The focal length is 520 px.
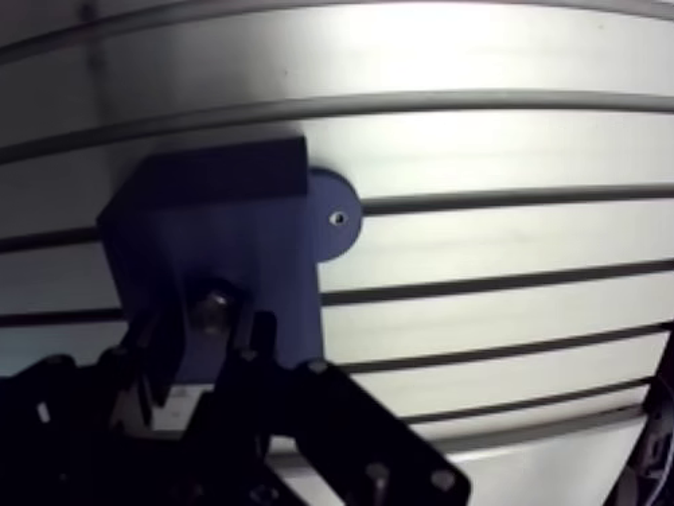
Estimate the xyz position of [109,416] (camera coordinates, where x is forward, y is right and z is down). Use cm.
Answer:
(10.3, -5.1, 3.7)

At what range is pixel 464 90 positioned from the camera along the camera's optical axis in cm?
22.6

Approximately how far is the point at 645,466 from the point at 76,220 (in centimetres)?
45.0

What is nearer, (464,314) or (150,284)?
(150,284)

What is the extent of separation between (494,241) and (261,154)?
0.127m

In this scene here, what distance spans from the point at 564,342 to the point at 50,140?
31.6 centimetres

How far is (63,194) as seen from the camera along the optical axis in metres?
0.228

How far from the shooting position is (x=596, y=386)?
1.049 ft

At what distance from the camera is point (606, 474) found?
35.4cm

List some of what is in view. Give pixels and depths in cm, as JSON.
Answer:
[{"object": "rounded blue mounting ear", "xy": [335, 222], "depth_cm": 23.8}]

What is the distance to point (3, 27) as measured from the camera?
184 millimetres

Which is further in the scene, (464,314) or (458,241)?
(464,314)

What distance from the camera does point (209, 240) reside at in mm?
168

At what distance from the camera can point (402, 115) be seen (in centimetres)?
22.3

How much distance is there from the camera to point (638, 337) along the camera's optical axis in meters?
0.301

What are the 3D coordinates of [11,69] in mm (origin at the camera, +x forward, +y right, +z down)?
(195, -150, -88)

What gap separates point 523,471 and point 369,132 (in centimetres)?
27.4

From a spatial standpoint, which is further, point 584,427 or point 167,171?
point 584,427
